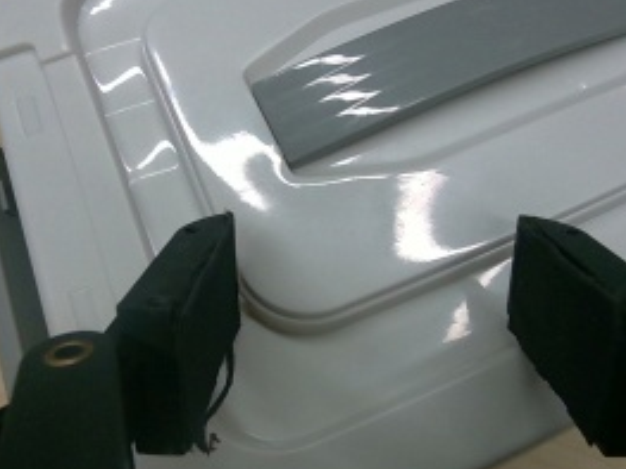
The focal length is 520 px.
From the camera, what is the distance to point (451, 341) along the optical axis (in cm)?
11.9

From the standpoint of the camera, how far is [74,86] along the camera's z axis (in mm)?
166

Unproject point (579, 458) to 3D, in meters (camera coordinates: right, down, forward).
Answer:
(0.110, 0.092, 0.211)

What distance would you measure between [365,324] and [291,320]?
0.060 ft

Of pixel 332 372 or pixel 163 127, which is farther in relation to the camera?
pixel 163 127

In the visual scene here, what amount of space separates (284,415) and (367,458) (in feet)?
0.068

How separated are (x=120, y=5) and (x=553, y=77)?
161mm

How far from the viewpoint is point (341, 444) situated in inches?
3.82

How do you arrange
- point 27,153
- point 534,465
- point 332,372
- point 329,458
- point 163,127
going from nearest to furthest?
point 329,458
point 332,372
point 27,153
point 163,127
point 534,465

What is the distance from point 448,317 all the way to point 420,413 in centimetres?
3.2

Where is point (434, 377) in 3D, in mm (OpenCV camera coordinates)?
(26, 30, 110)

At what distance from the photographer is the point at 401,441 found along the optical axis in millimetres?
97

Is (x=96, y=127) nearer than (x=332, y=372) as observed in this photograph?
No

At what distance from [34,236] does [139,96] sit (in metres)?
0.070

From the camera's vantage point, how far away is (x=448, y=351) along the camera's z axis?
4.58 inches

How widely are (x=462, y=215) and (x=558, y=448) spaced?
0.422ft

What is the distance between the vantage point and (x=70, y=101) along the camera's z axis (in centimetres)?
16.4

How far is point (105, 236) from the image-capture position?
0.427ft

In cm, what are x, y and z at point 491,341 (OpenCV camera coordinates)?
(4.0, 2.4, 11.5)

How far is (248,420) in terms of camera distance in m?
0.105

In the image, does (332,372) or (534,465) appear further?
(534,465)

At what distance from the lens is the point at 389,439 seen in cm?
9.7

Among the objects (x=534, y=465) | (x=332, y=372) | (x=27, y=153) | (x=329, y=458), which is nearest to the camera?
(x=329, y=458)
